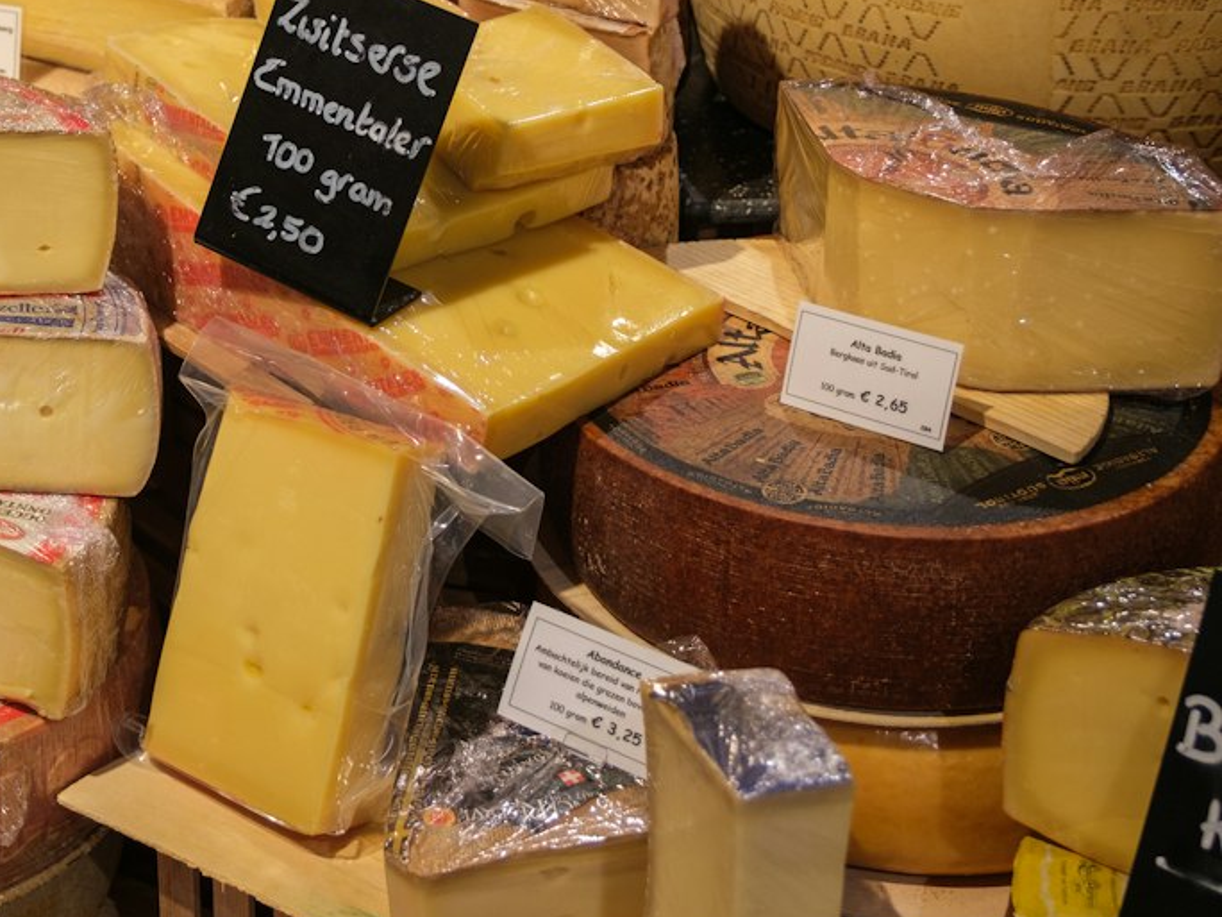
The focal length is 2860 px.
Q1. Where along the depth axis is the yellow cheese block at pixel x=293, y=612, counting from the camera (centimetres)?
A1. About 146.1 centimetres from the camera.

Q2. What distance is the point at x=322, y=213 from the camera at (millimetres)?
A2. Approximately 1534 millimetres.

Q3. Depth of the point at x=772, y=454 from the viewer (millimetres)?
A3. Approximately 1493 millimetres.

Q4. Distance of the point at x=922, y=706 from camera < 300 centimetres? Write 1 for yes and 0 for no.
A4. 1

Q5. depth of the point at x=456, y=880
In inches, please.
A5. That's 53.5 inches.

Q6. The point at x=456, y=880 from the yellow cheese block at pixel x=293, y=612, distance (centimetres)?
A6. My estimate is 17.0 centimetres.

